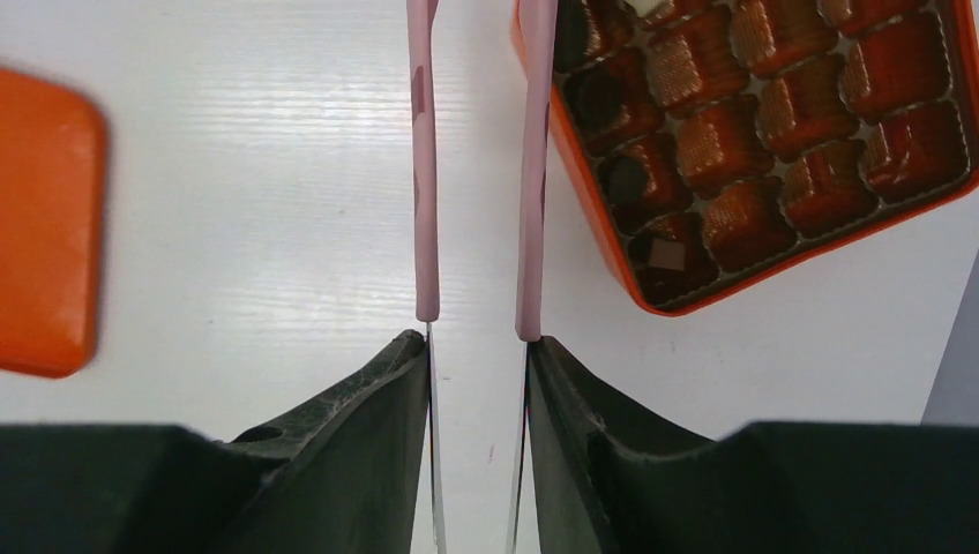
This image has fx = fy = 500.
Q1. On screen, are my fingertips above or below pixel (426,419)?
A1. In the frame, the fingertips are above pixel (426,419).

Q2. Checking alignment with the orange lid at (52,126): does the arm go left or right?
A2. Looks like left.

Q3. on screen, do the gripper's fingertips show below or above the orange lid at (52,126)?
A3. In the shot, the gripper's fingertips are below the orange lid at (52,126).

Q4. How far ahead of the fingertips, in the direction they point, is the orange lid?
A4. 16.4 cm in the pointing direction.

